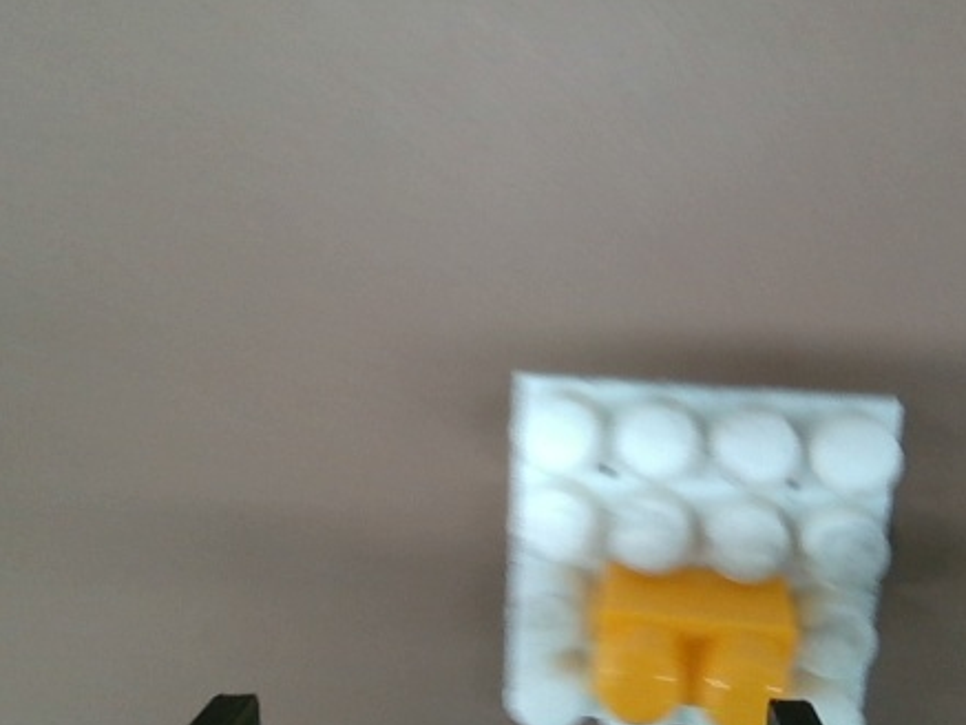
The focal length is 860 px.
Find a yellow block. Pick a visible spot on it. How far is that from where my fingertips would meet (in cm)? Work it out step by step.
Where the fingertips would meet: at (516, 718), depth: about 16.4 cm
Yellow block: at (693, 637), depth: about 26.6 cm
Forward = object depth - fingertip depth = 26.6 - 16.4 = 10.2 cm
Right of the fingertips: about 4.8 cm
Down from the fingertips: about 1.3 cm
Distance = sqrt(forward^2 + right^2 + down^2) = sqrt(10.2^2 + 4.8^2 + 1.3^2) = 11.3 cm
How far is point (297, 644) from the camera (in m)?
0.337
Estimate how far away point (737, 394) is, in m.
0.274
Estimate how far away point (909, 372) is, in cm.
28.4
